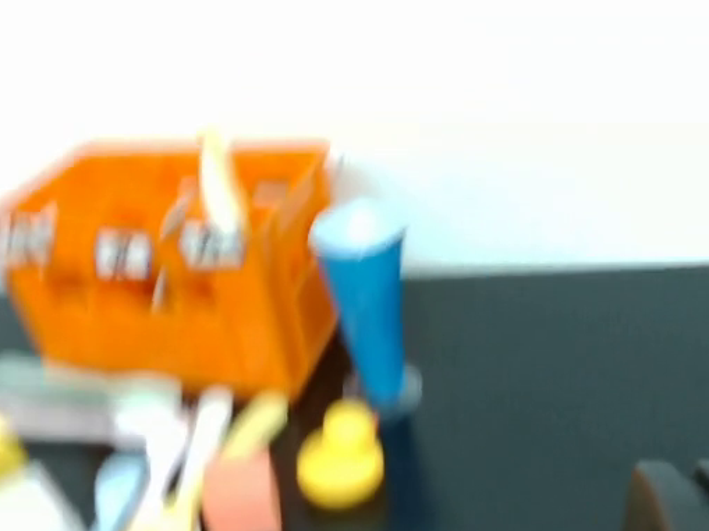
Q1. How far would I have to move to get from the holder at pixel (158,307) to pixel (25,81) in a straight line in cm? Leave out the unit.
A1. 23.1

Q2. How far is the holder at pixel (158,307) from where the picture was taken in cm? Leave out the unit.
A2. 52.8

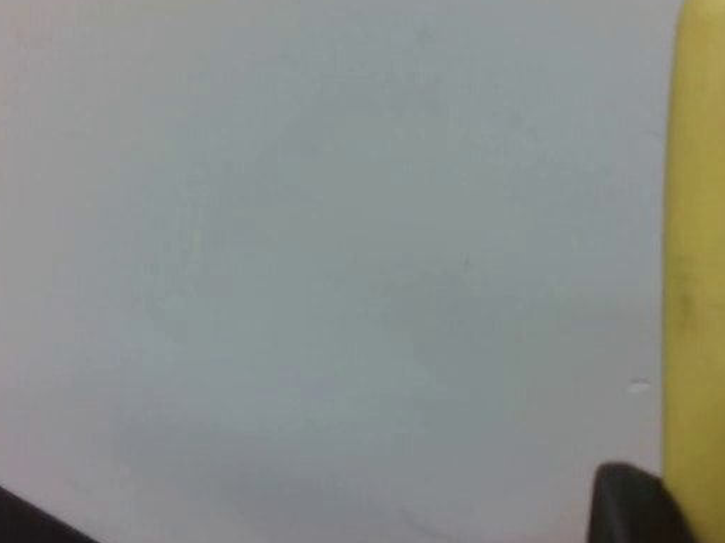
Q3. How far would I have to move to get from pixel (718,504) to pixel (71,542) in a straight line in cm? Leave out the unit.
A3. 35.8

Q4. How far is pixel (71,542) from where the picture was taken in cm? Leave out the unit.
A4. 39.9

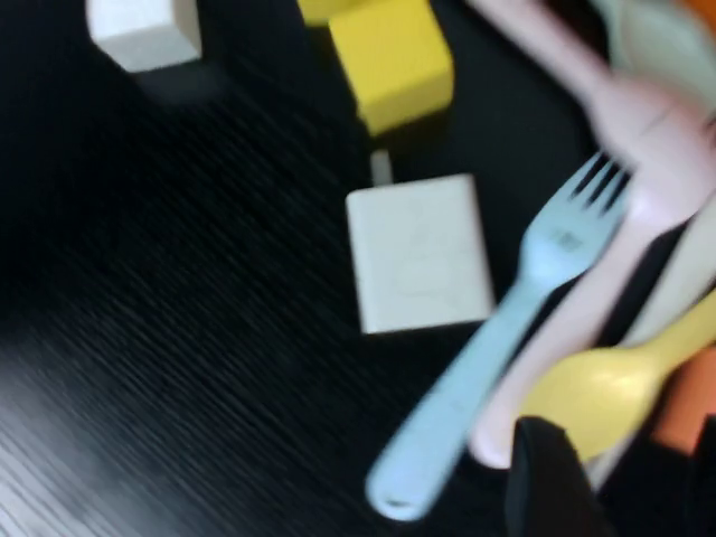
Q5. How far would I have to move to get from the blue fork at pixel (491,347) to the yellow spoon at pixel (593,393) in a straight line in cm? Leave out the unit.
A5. 3.8

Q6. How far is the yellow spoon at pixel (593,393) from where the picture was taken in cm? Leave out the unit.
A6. 23.6

